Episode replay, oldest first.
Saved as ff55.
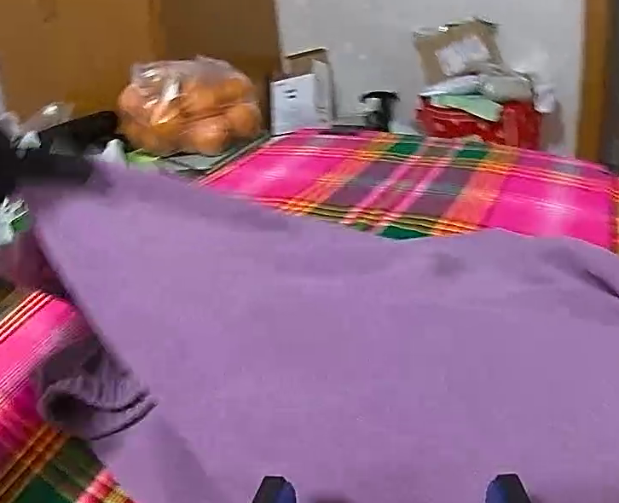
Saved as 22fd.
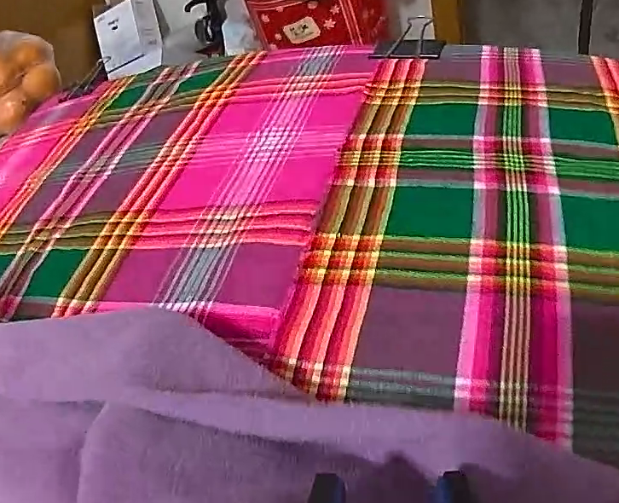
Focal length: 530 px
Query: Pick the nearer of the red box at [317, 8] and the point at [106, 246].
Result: The point at [106, 246]
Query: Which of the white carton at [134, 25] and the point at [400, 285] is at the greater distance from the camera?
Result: The white carton at [134, 25]
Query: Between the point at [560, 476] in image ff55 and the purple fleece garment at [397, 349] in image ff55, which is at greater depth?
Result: The purple fleece garment at [397, 349] in image ff55
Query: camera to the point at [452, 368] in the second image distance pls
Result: 6.7 in
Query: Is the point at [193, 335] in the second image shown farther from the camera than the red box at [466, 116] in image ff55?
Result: No
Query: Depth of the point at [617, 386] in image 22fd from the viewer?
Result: 5.8 in
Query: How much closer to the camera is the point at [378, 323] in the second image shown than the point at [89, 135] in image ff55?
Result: 34.5 in
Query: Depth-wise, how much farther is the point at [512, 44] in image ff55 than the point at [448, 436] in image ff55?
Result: 46.6 in
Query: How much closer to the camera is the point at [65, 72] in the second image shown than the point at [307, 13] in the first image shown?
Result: 11.6 in
